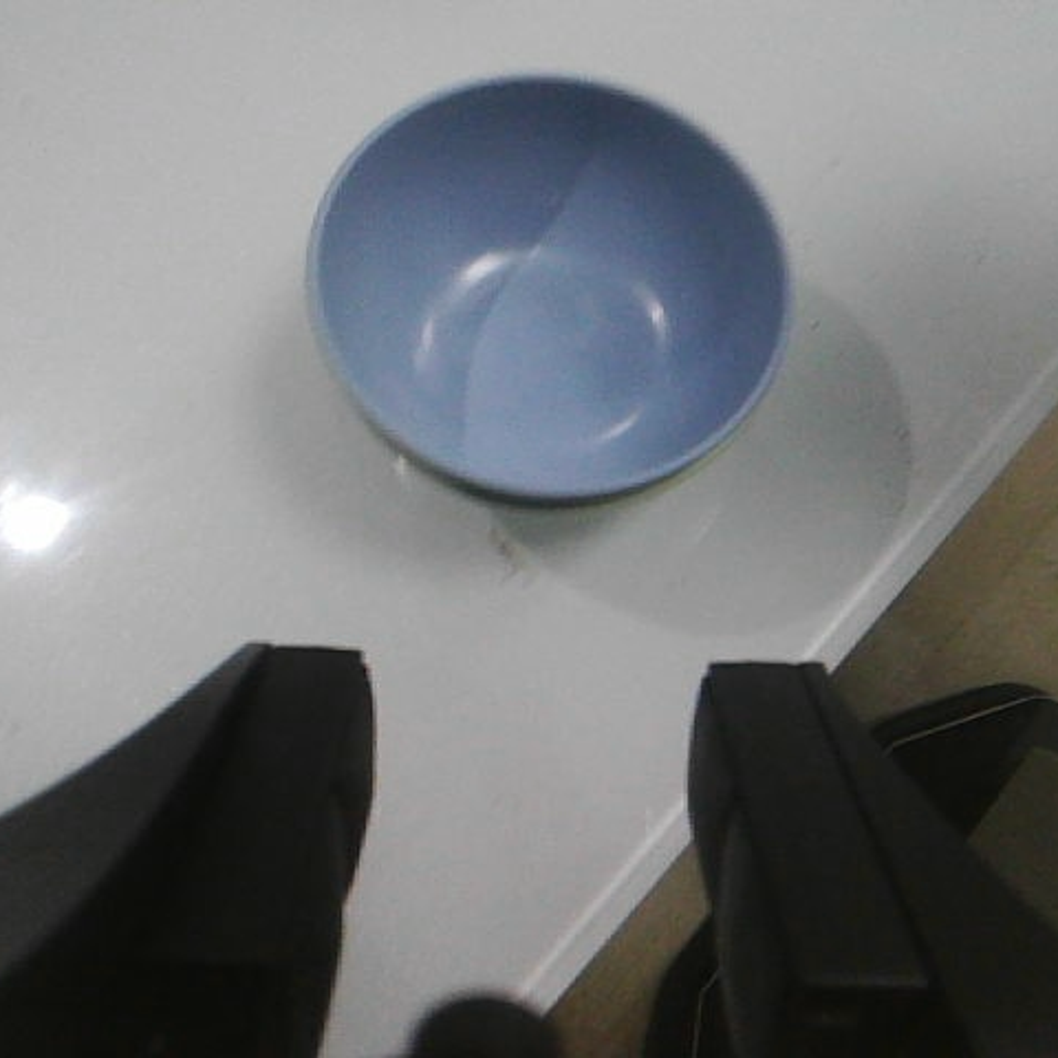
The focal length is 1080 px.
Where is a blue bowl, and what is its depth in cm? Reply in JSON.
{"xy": [552, 276], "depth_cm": 36.1}
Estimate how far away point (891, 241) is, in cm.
37.8
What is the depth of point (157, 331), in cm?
37.6
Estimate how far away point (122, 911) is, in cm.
7.5
